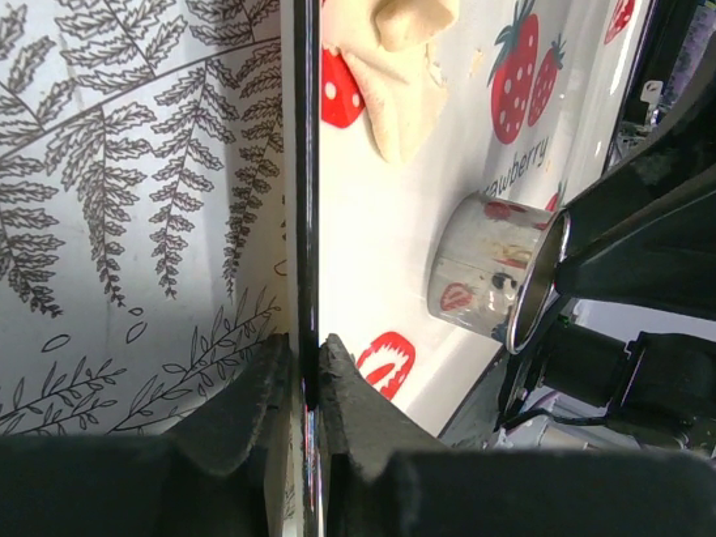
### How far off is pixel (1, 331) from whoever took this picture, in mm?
81 mm

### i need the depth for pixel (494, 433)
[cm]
46.8 cm

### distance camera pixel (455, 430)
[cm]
35.1 cm

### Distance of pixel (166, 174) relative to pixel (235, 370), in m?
0.057 m

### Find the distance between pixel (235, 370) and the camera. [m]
0.137 m

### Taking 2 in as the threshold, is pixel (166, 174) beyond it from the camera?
Yes

